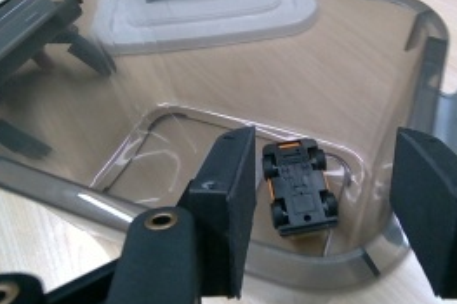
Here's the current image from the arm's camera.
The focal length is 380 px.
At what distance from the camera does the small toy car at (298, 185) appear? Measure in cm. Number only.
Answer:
24.3
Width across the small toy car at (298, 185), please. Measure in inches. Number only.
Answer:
1.4
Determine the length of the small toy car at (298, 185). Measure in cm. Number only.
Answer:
6.3
